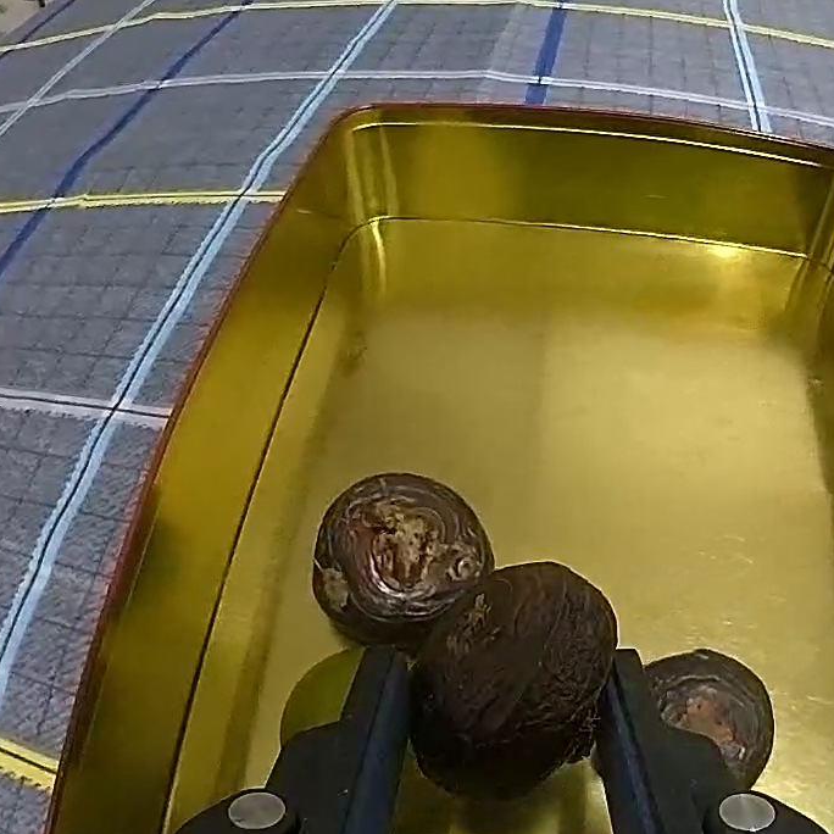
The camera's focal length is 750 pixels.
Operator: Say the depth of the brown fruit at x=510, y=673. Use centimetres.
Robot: 10.7 centimetres
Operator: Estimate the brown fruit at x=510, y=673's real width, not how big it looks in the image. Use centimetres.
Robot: 2.9 centimetres
